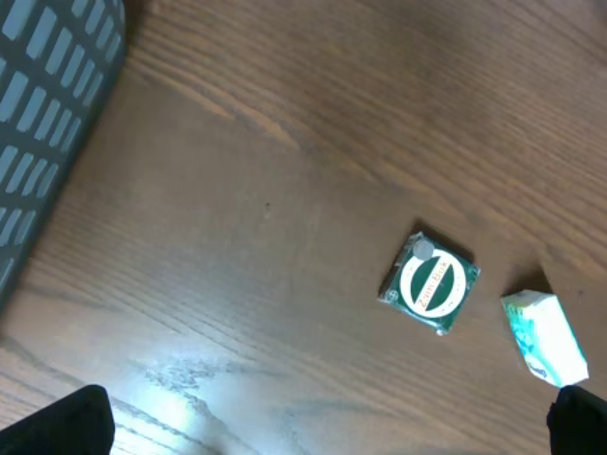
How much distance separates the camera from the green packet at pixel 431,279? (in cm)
around 37.7 cm
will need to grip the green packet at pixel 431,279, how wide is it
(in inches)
around 2.6 in
